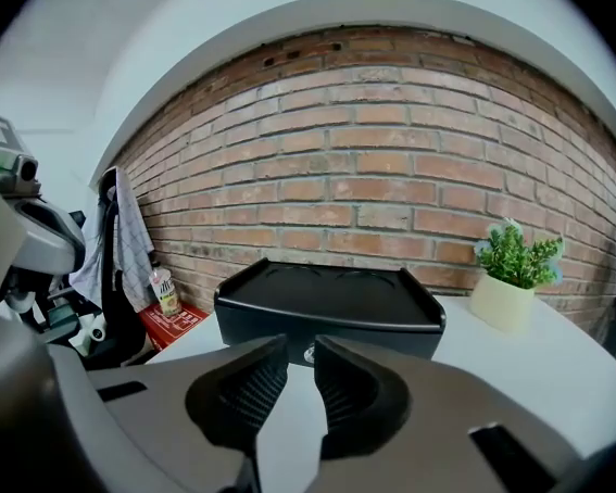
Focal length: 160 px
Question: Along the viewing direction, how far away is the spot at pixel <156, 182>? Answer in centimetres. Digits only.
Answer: 55.6

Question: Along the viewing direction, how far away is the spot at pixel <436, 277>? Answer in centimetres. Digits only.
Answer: 32.9

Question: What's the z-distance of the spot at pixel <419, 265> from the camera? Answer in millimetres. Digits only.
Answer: 337

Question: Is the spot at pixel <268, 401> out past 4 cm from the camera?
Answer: yes

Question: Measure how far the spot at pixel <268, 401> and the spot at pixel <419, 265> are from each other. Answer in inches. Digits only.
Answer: 15.2

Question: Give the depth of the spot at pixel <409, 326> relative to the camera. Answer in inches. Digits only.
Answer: 5.1

